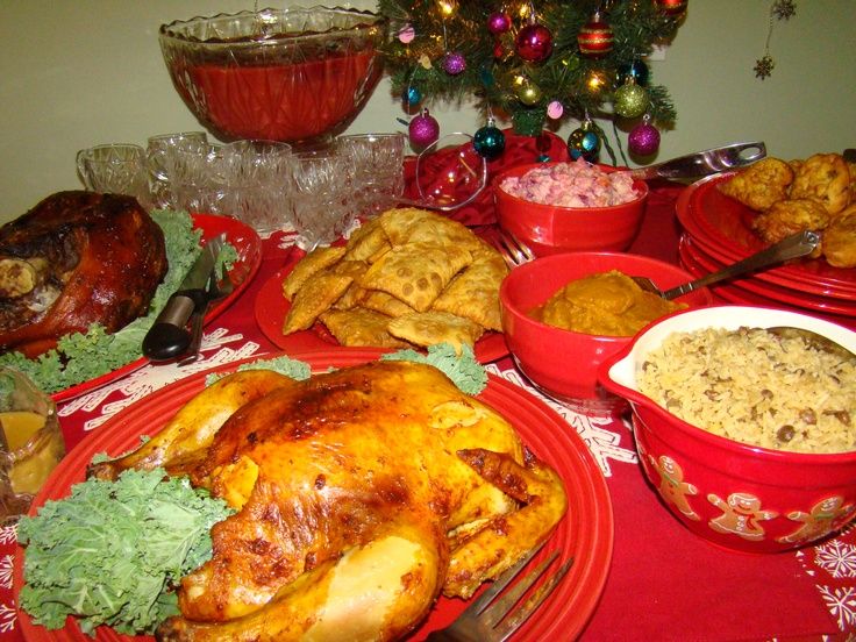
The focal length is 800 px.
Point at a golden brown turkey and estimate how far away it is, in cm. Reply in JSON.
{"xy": [348, 501], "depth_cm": 50.3}
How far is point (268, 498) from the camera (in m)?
0.498
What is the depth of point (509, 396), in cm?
62.4
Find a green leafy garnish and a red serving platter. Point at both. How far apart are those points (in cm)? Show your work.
Green leafy garnish: at (115, 550), depth ≈ 47.5 cm
Red serving platter: at (320, 334), depth ≈ 75.9 cm
Difference in the image plane ≈ 14.9 cm
Depth difference = 75.9 - 47.5 = 28.4 cm
Straight-line distance = √(difference in the image plane² + depth difference²) = √(14.9² + 28.4²) = 32.1 cm
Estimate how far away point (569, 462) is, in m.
0.568
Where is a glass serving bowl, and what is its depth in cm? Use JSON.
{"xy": [276, 70], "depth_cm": 105.4}
